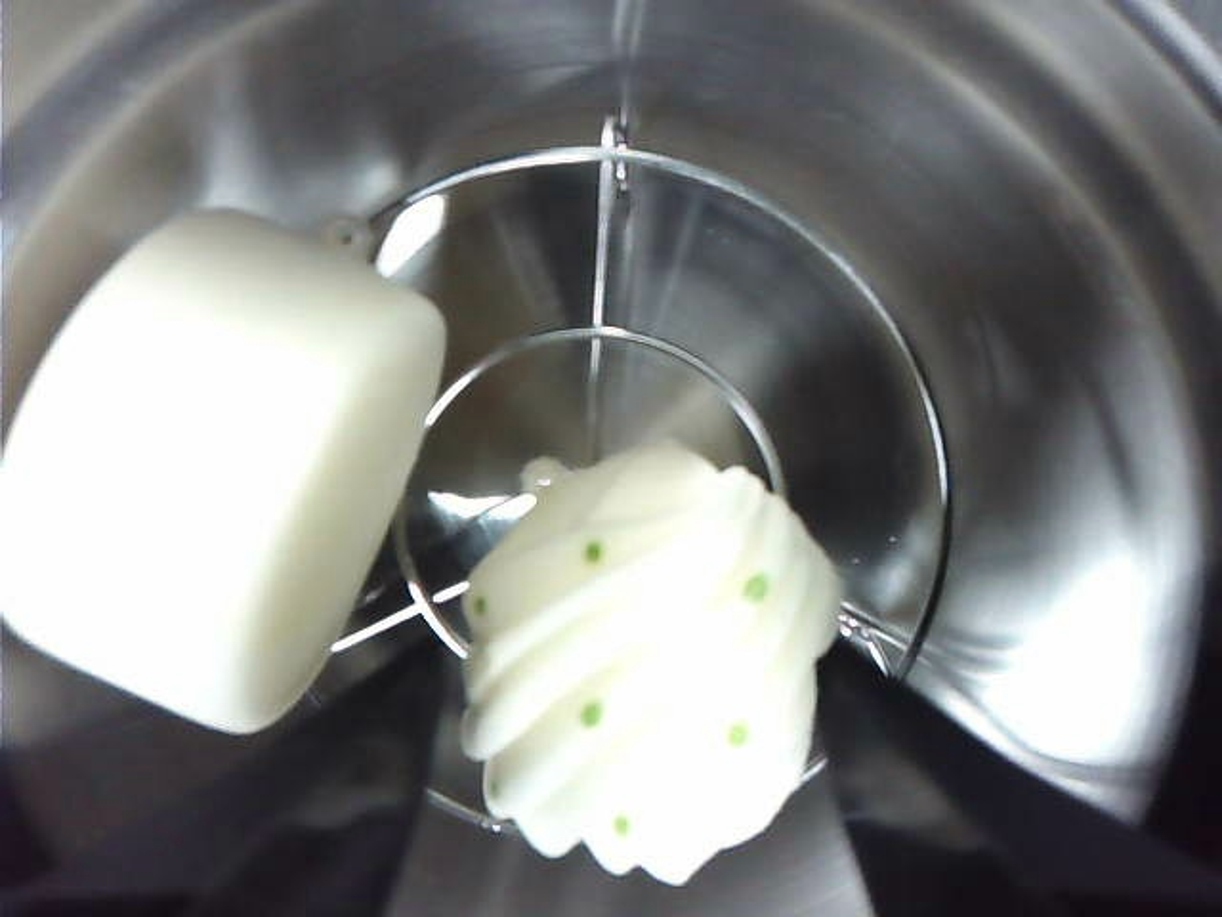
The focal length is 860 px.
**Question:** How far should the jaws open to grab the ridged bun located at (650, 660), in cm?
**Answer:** 4.5 centimeters, roughly.

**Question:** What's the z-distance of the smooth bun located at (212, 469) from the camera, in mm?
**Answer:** 87 millimeters from the camera.

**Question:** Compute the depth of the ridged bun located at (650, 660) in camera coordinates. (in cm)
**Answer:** I'd estimate 10.1 centimeters.

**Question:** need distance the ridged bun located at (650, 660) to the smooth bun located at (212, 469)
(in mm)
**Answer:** Close to 52 millimeters.

